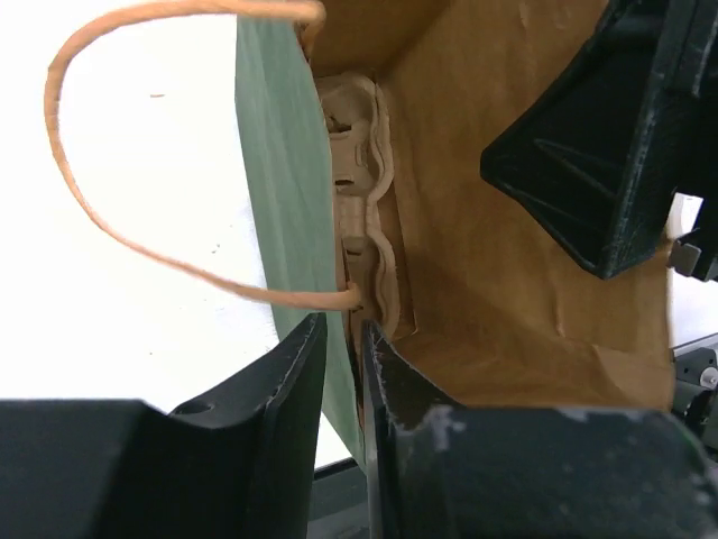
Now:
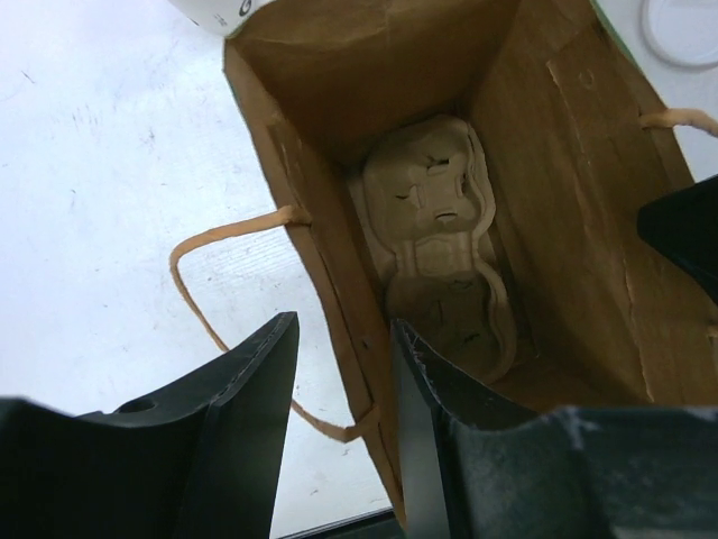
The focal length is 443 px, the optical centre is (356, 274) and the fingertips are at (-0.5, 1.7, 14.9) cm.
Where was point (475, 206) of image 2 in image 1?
[372, 174]
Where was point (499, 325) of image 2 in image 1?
[385, 296]
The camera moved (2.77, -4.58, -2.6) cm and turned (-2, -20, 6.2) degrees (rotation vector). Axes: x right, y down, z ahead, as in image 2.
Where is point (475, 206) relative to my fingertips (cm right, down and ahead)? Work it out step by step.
Match in image 1: (372, 174)
Lens distortion: small
With the camera's turn undone = (372, 174) rotated by (2, 20, -6.2) degrees = (523, 139)
Disparity in y = 139 - 206 = -67 px
Pixels from centre = 139 - 274 = -135 px
Depth = (focal length * move down - pixels from centre * move ahead) / disparity = (443 * (-4.58) - (-135) * (-2.6)) / (-67) = (-2028.94 - 351) / (-67) = -2379.94 / (-67) = 35.5 cm
Right of the camera = (x - centre x) * depth / focal length = (475 - 356) * 35.5 / 443 = 9.5 cm
Down from the camera = (y - centre y) * depth / focal length = (206 - 274) * 35.5 / 443 = -5.4 cm
Offset = (right, down, depth) - fingertips = (9.5, -5.4, 35.5) - (-0.5, 1.7, 14.9) = (10.0, -7.1, 20.6) cm
Between the fingers? no
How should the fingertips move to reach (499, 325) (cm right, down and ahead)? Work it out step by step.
Match in image 1: (385, 296)
Lens distortion: small
With the camera's turn undone = (385, 296) rotated by (2, 20, -6.2) degrees = (552, 269)
Disparity in y = 269 - 325 = -56 px
Pixels from centre = 269 - 274 = -5 px
Depth = (focal length * move down - pixels from centre * move ahead) / disparity = (443 * (-4.58) - (-5) * (-2.6)) / (-56) = (-2028.94 - 13) / (-56) = -2041.94 / (-56) = 36.5 cm
Right of the camera = (x - centre x) * depth / focal length = (499 - 356) * 36.5 / 443 = 11.8 cm
Down from the camera = (y - centre y) * depth / focal length = (325 - 274) * 36.5 / 443 = 4.2 cm
Offset = (right, down, depth) - fingertips = (11.8, 4.2, 36.5) - (-0.5, 1.7, 14.9) = (12.3, 2.5, 21.6) cm
Between the fingers? no
